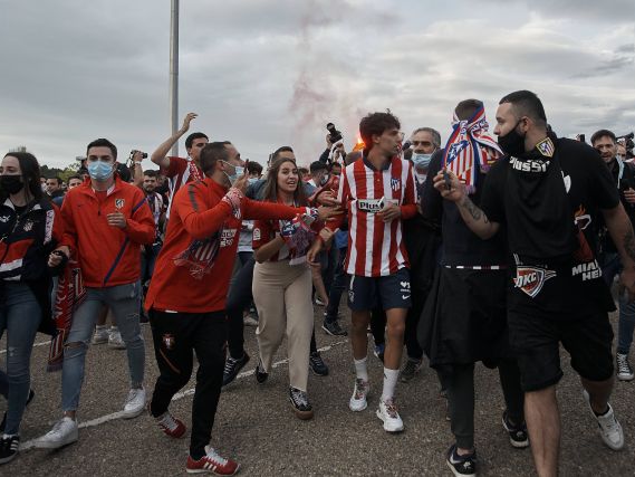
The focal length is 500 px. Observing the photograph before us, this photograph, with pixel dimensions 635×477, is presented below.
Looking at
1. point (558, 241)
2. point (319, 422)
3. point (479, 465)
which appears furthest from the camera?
point (319, 422)

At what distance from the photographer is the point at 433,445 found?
3.33 metres

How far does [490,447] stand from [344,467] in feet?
3.27

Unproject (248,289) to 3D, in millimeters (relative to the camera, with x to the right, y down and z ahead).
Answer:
(-653, 484, 4685)

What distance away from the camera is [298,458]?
3.19m

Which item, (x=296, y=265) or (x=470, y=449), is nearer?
(x=470, y=449)

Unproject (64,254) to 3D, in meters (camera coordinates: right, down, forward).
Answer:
(-1.79, 0.11, 3.50)

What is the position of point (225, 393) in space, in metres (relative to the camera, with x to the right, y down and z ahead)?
(-0.80, 1.36, 4.36)

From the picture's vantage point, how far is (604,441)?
3.24 m

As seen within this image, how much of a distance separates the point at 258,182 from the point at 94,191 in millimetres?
1405

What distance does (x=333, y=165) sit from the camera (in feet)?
26.0

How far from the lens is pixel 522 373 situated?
2.71 meters

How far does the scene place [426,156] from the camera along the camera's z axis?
167 inches

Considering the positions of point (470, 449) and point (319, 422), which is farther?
point (319, 422)

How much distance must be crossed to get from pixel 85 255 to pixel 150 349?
2.26 metres

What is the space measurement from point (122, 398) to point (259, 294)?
1511 millimetres

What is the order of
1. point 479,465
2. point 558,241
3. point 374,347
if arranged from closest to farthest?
point 558,241 → point 479,465 → point 374,347

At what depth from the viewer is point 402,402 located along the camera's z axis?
13.3ft

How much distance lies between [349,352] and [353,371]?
62 cm

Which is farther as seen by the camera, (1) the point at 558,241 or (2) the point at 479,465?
(2) the point at 479,465

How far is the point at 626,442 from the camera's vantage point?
3.29 metres

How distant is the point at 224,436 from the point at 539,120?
115 inches

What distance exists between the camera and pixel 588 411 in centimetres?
377
